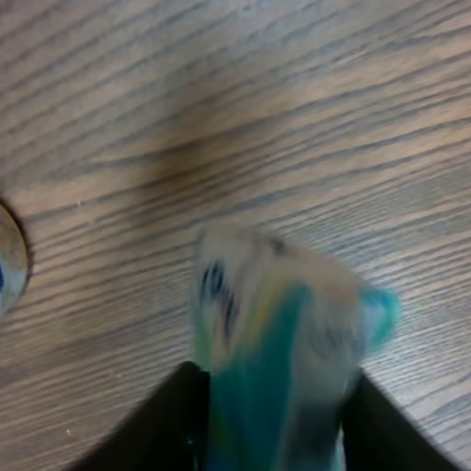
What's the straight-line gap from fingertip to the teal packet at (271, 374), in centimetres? approximately 1.2 cm
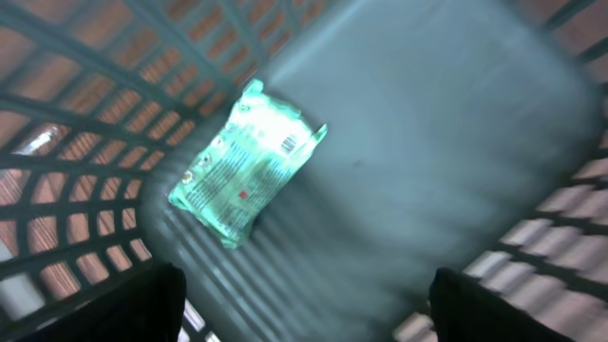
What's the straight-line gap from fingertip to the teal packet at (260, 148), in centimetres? approximately 16.7 cm
